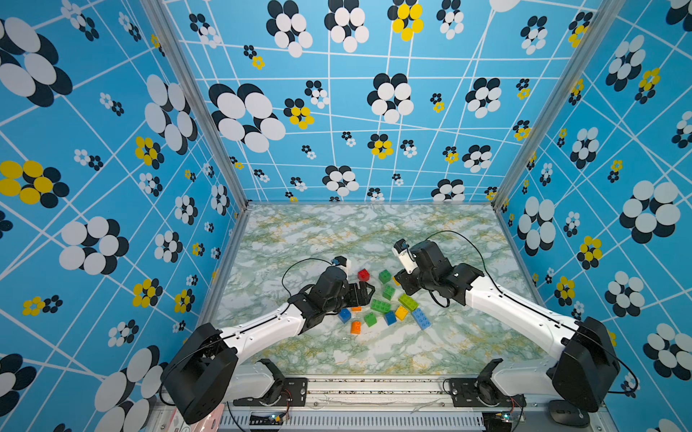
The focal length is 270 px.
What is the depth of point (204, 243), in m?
0.969
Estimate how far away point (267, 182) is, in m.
1.188
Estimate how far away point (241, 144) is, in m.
1.036
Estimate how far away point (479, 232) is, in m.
1.124
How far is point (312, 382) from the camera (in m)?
0.783
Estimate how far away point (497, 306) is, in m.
0.505
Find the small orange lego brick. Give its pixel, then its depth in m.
(355, 328), 0.846 m
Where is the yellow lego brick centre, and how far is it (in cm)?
(401, 313), 88.2 cm
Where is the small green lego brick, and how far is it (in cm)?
(370, 318), 87.2 cm
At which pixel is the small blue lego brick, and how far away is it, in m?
(390, 318), 0.883 m
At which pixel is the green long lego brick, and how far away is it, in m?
(378, 305), 0.901 m
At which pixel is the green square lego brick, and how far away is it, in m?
(385, 275), 0.954 m
